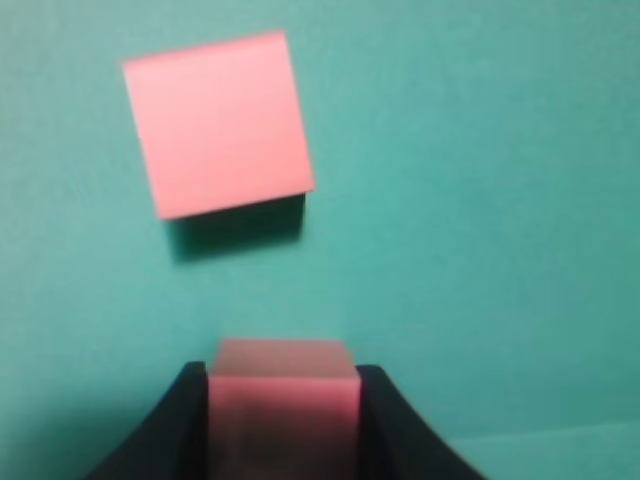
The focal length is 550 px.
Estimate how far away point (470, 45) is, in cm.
12.7
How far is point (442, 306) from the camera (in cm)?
13.2
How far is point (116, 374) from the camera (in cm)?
13.2
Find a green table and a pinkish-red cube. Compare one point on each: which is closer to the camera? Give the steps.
Green table: at (482, 217), depth ≈ 13.0 cm
Pinkish-red cube: at (282, 431), depth ≈ 10.5 cm
Depths: 10.5 < 13.0
Answer: pinkish-red cube
